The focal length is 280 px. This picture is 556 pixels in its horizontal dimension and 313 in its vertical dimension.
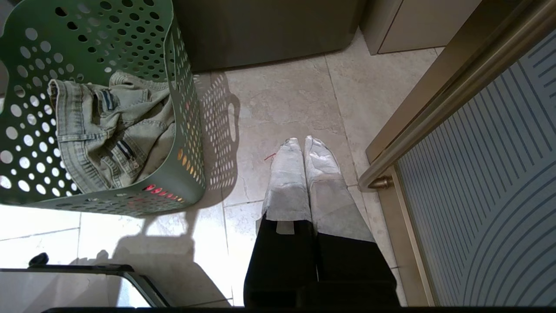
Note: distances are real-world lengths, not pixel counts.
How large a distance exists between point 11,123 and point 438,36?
0.96m

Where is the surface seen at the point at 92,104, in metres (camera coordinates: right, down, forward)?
(-0.364, -0.104, 0.540)

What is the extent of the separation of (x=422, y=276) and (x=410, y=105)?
1.032ft

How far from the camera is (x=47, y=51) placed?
51.8 cm

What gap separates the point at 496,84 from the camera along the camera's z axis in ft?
1.04

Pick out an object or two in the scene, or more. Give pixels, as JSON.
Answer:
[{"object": "basket", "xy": [186, 130]}]

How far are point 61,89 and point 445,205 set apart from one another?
2.258 feet

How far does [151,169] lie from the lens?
589mm

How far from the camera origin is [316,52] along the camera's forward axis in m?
0.78

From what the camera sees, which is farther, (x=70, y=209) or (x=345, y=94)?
(x=345, y=94)

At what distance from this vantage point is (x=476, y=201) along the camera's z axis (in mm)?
371

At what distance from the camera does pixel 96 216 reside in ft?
2.12

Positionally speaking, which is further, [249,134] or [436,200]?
[249,134]

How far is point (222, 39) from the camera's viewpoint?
2.201 feet

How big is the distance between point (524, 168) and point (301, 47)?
58.2 cm

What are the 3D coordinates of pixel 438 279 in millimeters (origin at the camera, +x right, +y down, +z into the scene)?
(278, 212, 482)

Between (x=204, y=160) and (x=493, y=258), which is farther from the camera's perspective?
(x=204, y=160)

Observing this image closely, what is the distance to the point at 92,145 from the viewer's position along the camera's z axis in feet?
1.70
